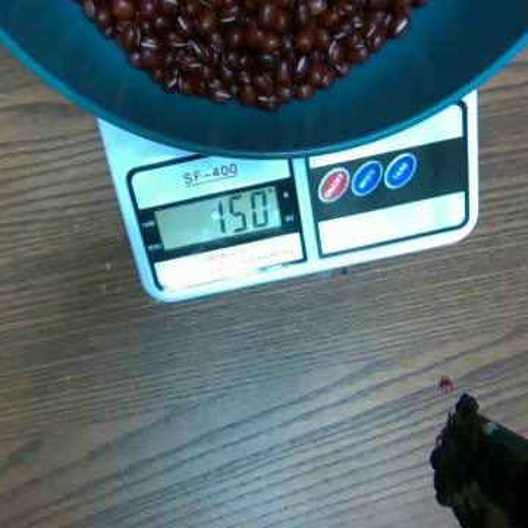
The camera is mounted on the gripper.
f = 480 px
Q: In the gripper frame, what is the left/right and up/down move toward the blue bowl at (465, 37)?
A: right by 69 millimetres; up by 71 millimetres
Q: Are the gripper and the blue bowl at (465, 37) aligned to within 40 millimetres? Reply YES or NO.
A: NO
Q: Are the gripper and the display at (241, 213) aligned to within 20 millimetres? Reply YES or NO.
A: YES
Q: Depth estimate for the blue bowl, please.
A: 133 millimetres
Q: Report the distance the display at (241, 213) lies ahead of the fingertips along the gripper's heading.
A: 123 millimetres
